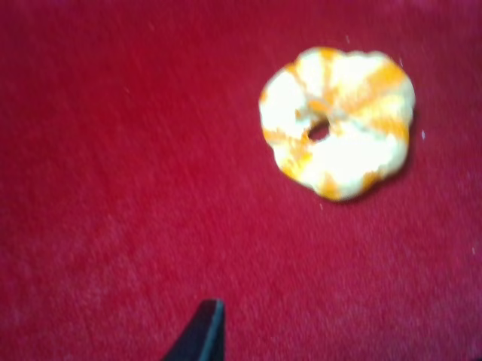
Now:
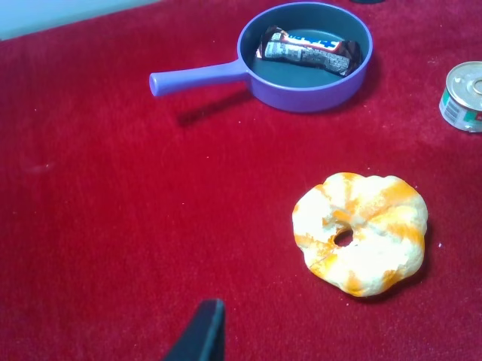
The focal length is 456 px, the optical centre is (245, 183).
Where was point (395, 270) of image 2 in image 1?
[375, 171]
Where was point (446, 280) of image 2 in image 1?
[426, 174]
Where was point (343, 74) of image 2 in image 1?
out of view
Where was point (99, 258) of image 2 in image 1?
[33, 162]
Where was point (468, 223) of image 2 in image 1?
[456, 107]
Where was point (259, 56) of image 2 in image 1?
out of view
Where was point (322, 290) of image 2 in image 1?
[294, 191]
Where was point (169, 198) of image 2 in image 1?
[110, 83]
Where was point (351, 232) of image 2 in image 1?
[327, 123]
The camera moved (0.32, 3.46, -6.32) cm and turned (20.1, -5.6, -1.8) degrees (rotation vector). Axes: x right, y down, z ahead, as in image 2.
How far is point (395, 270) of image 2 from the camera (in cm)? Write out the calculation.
Match in image 1: (375, 171)
Lens distortion: small
With the camera's turn undone = (375, 171) rotated by (-20.1, 5.6, 1.8) degrees = (432, 344)
Disparity in y = 344 − 270 = 74 px
Pixels from centre = 344 − 183 = 161 px
Depth = (focal length × move down − pixels from centre × move ahead) ÷ disparity = (456 × 3.46 − 161 × (-6.32)) ÷ 74 = (1577.76 − (-1017.52)) ÷ 74 = 2595.28 ÷ 74 = 35.1 cm
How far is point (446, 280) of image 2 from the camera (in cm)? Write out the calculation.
Match in image 1: (426, 174)
Lens distortion: small
With the camera's turn undone = (426, 174) rotated by (-20.1, 5.6, 1.8) degrees = (491, 351)
Disparity in y = 351 − 280 = 71 px
Pixels from centre = 351 − 183 = 168 px
Depth = (focal length × move down − pixels from centre × move ahead) ÷ disparity = (456 × 3.46 − 168 × (-6.32)) ÷ 71 = (1577.76 − (-1061.76)) ÷ 71 = 2639.52 ÷ 71 = 37.2 cm
